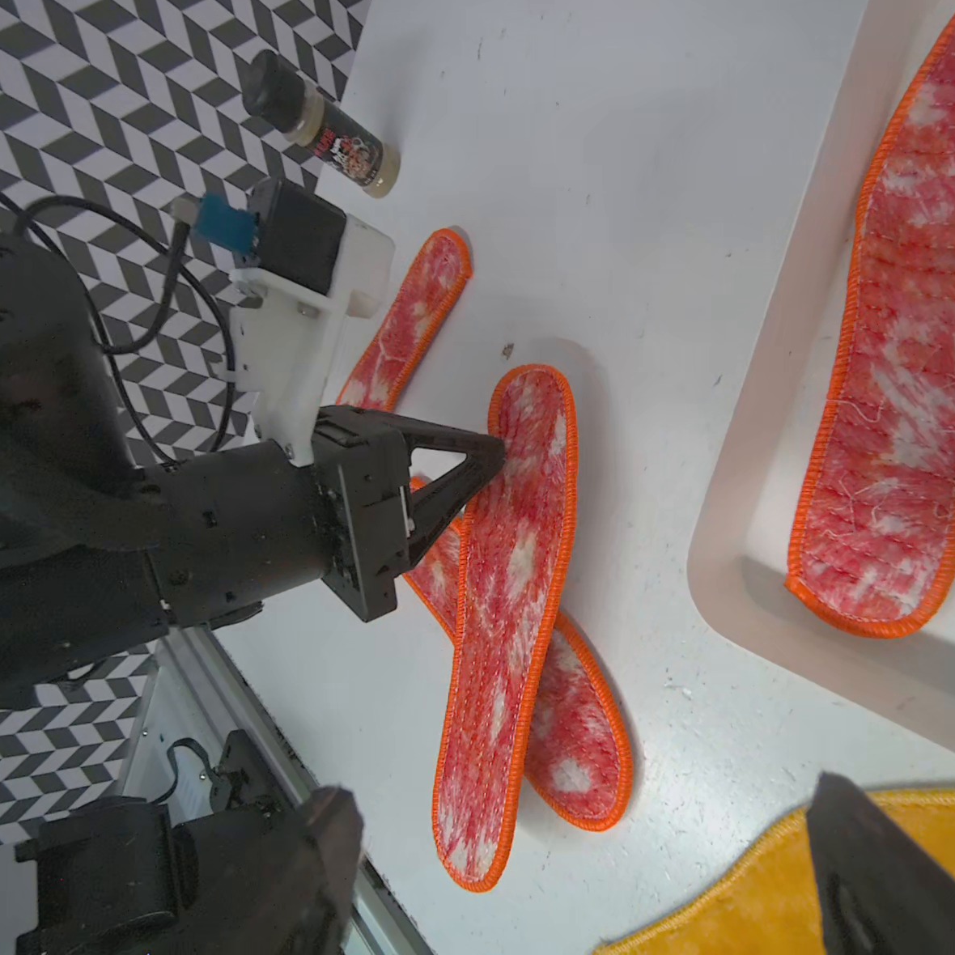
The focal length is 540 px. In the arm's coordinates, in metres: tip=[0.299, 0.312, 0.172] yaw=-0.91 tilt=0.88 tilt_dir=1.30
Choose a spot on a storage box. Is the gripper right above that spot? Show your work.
Storage box: pixel (766, 386)
Going straight down, the gripper lands at: (773, 694)
Gap right in the image ≈ 0.011 m
Gap up in the image ≈ 0.115 m
Image right, in the arm's axes = (cos(yaw), sin(yaw)) = (cos(-0.91), sin(-0.91)) = (0.614, -0.790)
Image up, in the arm's axes = (-sin(yaw), cos(yaw)) = (0.790, 0.614)
Move = gap right × image right + gap up × image up = 0.011 × (0.614, -0.790) + 0.115 × (0.790, 0.614) = (0.098, 0.062) m
Goal = tip + move = (0.299, 0.312) + (0.098, 0.062) = (0.397, 0.374) m
Length of the move = √(0.098² + 0.062²) = 0.116 m
Lined up (within 0.02 m)? 0.116 ≥ 0.02, so no
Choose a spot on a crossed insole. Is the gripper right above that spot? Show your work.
Crossed insole: pixel (504, 639)
Going straight down, the gripper lands at: (773, 694)
Gap right in the image ≈ -0.123 m
Gap up in the image ≈ 0.017 m
Image right, in the arm's axes = (cos(yaw), sin(yaw)) = (cos(-0.91), sin(-0.91)) = (0.614, -0.790)
Image up, in the arm's axes = (-sin(yaw), cos(yaw)) = (0.790, 0.614)
Move = gap right × image right + gap up × image up = -0.123 × (0.614, -0.790) + 0.017 × (0.790, 0.614) = (-0.062, 0.108) m
Goal = tip + move = (0.299, 0.312) + (-0.062, 0.108) = (0.237, 0.420) m
Length of the move = √((-0.062)² + 0.108²) = 0.125 m
Lined up (within 0.02 m)? 0.125 ≥ 0.02, so no
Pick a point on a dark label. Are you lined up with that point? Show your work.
Dark label: pixel (347, 150)
Going straight down, the gripper lands at: (773, 694)
Gap right in the image ≈ -0.261 m
Gap up in the image ≈ 0.340 m
Image right, in the arm's axes = (cos(yaw), sin(yaw)) = (cos(-0.91), sin(-0.91)) = (0.614, -0.790)
Image up, in the arm's axes = (-sin(yaw), cos(yaw)) = (0.790, 0.614)
Move = gap right × image right + gap up × image up = -0.261 × (0.614, -0.790) + 0.340 × (0.790, 0.614) = (0.108, 0.415) m
Goal = tip + move = (0.299, 0.312) + (0.108, 0.415) = (0.407, 0.727) m
Length of the move = √(0.108² + 0.415²) = 0.429 m
Lined up (within 0.02 m)? 0.429 ≥ 0.02, so no
